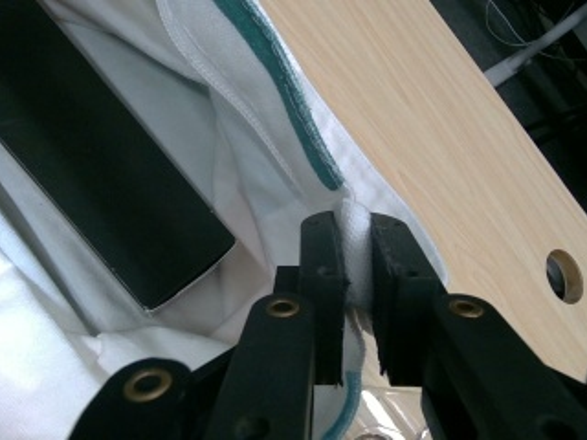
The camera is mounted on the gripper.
**Question:** Guess how far pixel (189,147) is from the lens.
**Answer:** ~245 mm.

**Question:** What's nearer the camera in this picture, pixel (11,226) or pixel (391,356)?
**Answer:** Pixel (391,356).

**Question:** How long would a straight line from pixel (230,169) to pixel (391,356) be?
**Answer:** ~183 mm.

**Question:** In this picture, how far from the camera is pixel (230,169)?
**Answer:** ~243 mm.

**Question:** Need to know how much deeper pixel (74,294) is than pixel (99,373).
**Answer:** ~30 mm.

**Question:** Give the depth of pixel (490,68) relative to the camera.
**Answer:** ~1429 mm.

